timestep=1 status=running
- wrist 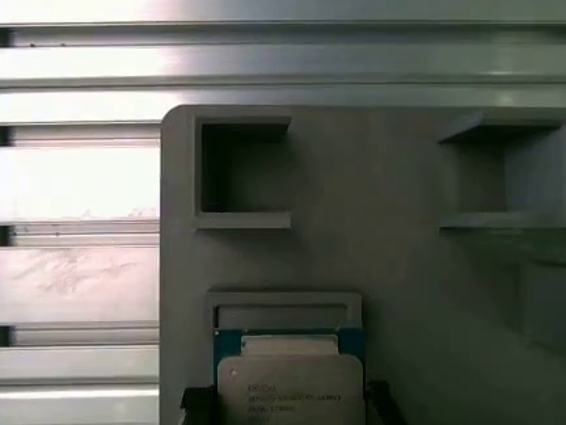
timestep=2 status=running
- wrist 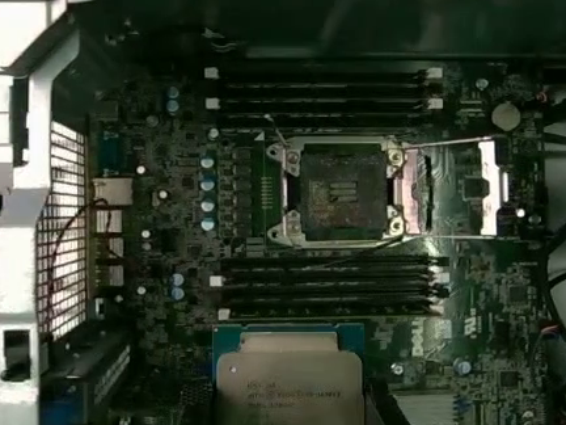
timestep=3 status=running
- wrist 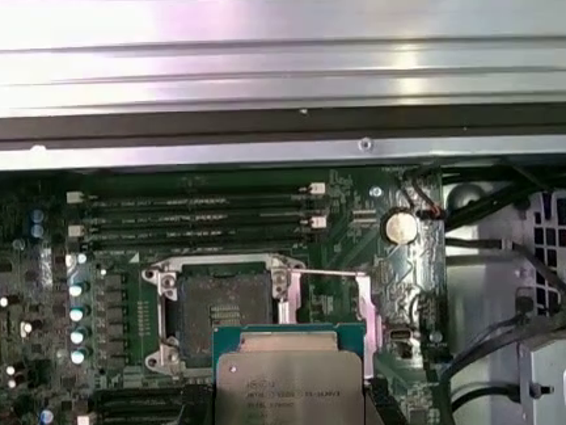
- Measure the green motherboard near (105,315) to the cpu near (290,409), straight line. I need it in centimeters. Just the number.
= 20.6
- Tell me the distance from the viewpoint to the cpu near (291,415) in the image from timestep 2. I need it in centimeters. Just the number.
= 15.2
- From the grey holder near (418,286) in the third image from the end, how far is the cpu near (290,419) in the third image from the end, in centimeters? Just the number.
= 8.1
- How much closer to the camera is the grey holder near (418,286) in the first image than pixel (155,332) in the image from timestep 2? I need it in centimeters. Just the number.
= 14.2
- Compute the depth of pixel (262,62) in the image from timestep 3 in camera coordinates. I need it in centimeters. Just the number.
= 35.4
